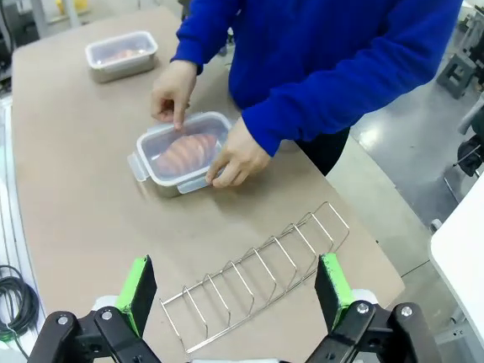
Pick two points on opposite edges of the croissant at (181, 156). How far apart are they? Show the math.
Real span: about 13.4 cm
Edge pixels: (157, 167), (217, 141)
Span in the image = sqrt((217 - 157)^2 + (167 - 141)^2) = 65 px
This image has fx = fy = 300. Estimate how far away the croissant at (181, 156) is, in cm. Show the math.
Distance from the camera = focal length * real span / span in the image = 300 * 13.4 / 65 = 61.8 cm
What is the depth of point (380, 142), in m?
1.916
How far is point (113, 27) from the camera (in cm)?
95.1
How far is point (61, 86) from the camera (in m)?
0.754
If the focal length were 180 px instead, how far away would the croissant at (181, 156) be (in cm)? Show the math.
Distance from the camera = focal length * real span / span in the image = 180 * 13.4 / 65 = 37.1 cm
